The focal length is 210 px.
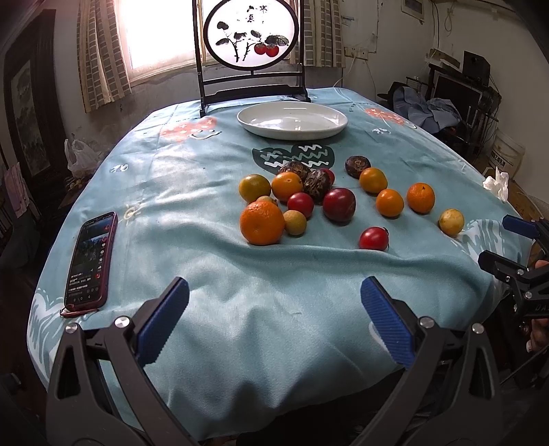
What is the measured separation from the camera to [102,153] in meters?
0.97

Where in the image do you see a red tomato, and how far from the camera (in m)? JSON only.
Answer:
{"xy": [373, 237], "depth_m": 0.196}

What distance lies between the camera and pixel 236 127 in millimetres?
467

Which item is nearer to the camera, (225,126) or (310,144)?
(310,144)

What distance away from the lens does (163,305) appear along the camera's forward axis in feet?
0.26

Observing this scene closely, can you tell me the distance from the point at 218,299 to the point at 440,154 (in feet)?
1.79

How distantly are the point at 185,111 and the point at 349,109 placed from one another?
1.831 feet

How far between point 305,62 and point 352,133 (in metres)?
0.78

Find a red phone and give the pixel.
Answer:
(91,262)

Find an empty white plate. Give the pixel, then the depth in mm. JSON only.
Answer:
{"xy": [292, 120], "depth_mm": 485}

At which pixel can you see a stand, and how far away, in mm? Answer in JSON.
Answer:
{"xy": [250, 51], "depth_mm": 523}

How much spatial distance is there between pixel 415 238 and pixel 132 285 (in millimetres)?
332

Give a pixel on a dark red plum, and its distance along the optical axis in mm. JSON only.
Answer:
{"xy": [339, 204], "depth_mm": 225}

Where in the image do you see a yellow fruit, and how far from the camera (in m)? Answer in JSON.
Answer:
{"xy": [451, 222], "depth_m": 0.202}

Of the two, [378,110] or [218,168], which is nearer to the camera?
[218,168]

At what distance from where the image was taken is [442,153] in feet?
1.27

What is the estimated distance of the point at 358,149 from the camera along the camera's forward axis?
1.246 ft

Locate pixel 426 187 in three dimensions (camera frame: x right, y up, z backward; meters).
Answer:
(0.213, 0.042, -0.238)

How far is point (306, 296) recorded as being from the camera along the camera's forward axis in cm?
16.8

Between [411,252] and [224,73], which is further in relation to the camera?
[224,73]

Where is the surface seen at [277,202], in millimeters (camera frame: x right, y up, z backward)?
(4, 19, -273)

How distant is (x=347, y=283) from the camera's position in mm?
174

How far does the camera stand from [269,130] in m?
0.37
